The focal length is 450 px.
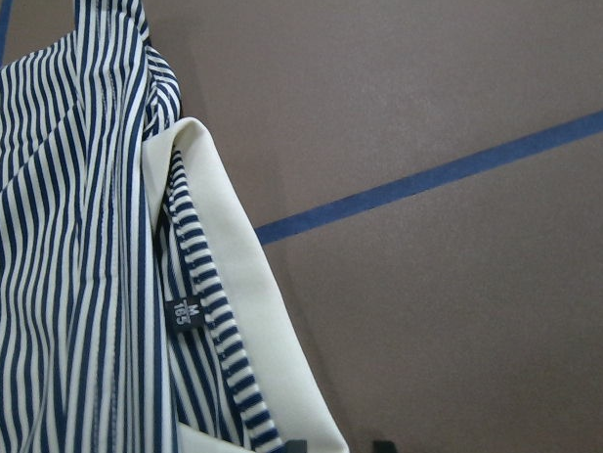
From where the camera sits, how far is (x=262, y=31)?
0.28 meters

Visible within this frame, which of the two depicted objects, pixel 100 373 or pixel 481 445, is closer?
pixel 481 445

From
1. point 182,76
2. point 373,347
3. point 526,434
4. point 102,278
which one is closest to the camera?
point 526,434

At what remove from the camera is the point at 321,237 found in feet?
0.66

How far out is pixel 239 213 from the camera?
0.20m

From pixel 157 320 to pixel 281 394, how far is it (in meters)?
0.06

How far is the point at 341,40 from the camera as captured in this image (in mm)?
257

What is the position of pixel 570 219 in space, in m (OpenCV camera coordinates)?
(0.107, -0.003, 0.180)

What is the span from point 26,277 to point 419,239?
0.592 ft

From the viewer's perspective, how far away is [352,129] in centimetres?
22.6

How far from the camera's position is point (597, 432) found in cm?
14.6

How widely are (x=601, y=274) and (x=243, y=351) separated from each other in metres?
0.14

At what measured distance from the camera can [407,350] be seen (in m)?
0.17

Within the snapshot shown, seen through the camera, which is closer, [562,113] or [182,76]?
[562,113]

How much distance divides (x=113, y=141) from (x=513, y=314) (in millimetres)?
197

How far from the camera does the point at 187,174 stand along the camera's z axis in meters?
0.21

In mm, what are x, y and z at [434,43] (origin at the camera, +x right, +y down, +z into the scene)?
(71, -98, 240)

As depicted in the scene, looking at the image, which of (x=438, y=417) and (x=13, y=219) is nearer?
(x=438, y=417)

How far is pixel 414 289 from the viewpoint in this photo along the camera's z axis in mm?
181

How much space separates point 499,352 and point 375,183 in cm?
8.8

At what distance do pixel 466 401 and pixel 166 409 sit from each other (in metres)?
0.11

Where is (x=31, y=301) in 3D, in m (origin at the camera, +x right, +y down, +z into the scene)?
(-0.123, 0.034, 0.206)

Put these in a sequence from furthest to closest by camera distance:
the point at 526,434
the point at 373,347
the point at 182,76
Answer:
the point at 182,76 → the point at 373,347 → the point at 526,434
